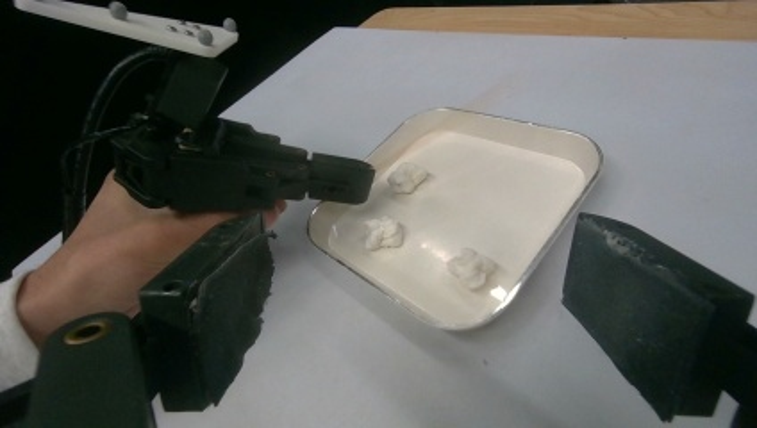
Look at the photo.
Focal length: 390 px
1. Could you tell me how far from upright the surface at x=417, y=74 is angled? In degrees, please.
90
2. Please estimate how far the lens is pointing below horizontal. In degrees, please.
43
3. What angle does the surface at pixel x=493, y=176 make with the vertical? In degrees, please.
89
